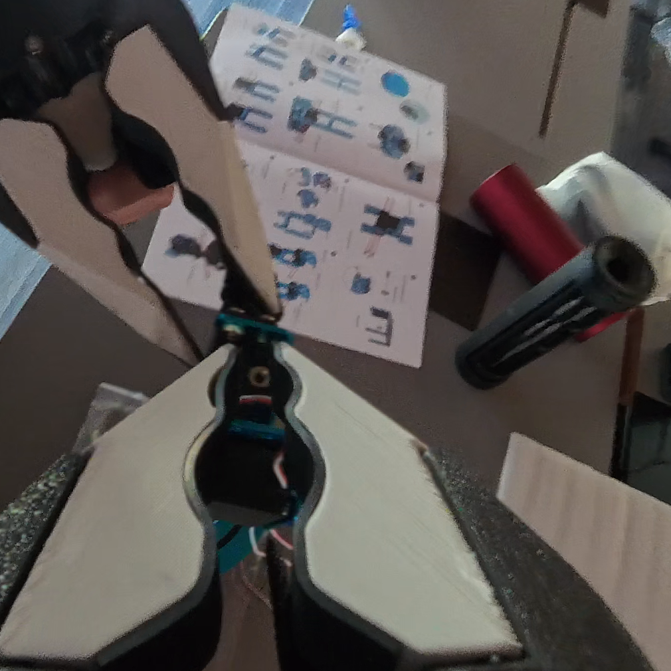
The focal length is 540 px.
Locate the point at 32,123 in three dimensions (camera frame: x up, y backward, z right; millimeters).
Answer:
(67, -170, -98)

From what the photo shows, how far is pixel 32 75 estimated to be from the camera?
17.4cm

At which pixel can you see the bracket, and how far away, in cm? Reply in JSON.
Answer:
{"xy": [250, 328], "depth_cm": 16.9}

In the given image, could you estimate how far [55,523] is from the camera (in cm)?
7.3

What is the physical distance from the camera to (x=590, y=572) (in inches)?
19.95

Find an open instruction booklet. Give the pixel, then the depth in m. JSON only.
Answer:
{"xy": [349, 194], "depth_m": 0.613}

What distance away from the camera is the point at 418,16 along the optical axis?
1.387 metres

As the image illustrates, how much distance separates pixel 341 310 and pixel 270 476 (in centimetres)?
39.7

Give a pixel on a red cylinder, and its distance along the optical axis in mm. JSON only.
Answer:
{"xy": [521, 221], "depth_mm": 624}

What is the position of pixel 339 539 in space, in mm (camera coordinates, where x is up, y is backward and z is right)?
(-30, -76, 0)

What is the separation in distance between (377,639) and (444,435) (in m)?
0.477

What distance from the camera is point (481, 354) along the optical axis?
1.750 ft

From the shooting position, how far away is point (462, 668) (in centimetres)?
6.0

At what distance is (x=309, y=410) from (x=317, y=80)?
650 mm

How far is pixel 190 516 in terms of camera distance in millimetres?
77

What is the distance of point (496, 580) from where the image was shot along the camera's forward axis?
0.072 meters

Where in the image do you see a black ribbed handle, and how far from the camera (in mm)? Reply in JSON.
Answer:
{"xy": [550, 311], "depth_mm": 461}

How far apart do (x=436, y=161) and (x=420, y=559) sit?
2.127ft
